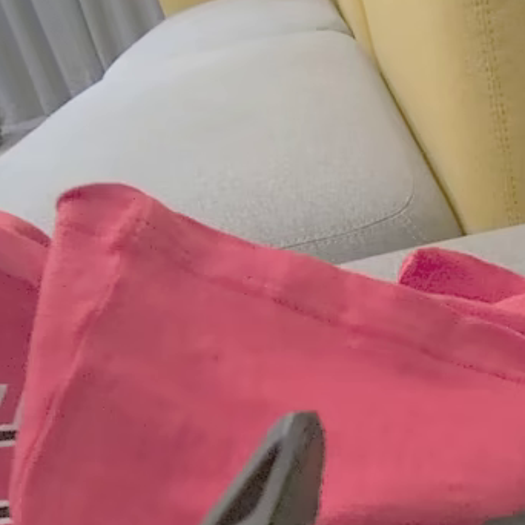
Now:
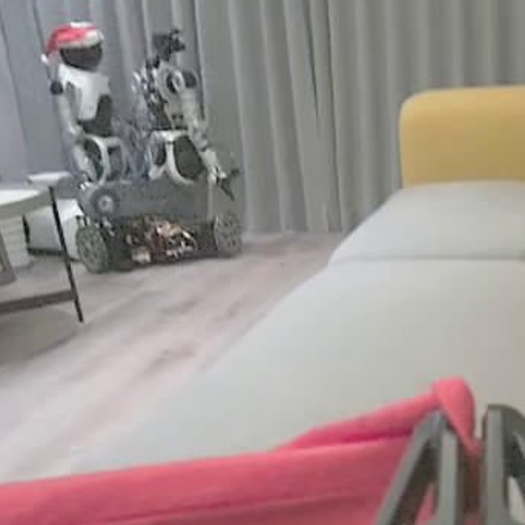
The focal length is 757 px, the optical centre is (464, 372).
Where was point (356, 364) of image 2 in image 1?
[149, 122]
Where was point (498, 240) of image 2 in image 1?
[279, 23]
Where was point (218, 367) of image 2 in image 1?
out of view
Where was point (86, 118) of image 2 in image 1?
out of view
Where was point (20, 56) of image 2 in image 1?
out of view
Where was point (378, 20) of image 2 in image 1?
out of view
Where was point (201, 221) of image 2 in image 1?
out of view
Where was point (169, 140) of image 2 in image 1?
out of view
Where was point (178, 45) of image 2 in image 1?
out of view
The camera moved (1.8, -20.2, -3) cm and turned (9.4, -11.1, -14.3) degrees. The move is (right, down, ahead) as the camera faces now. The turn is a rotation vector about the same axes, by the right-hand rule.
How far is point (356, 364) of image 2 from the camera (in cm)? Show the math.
Match in image 1: (149, 122)
Lens distortion: small
Without the rotation = (149, 122) rotated by (-9.4, 11.1, 14.3) degrees = (368, 216)
Shift in y = 216 - 364 = -148 px
Pixels from centre = 216 - 372 = -156 px
Depth = (focal length × move down - pixels from centre × move ahead) / shift = (757 × (-20.2) - (-156) × (-3)) / (-148) = (-15291.4 - 468) / (-148) = -15759.4 / (-148) = 106.5 cm
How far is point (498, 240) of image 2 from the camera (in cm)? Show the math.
Match in image 1: (279, 23)
Lens distortion: small
Without the rotation = (279, 23) rotated by (-9.4, 11.1, 14.3) degrees = (504, 154)
Shift in y = 154 - 240 = -86 px
Pixels from centre = 154 - 372 = -218 px
Depth = (focal length × move down - pixels from centre × move ahead) / shift = (757 × (-20.2) - (-218) × (-3)) / (-86) = (-15291.4 - 654) / (-86) = -15945.4 / (-86) = 185.4 cm
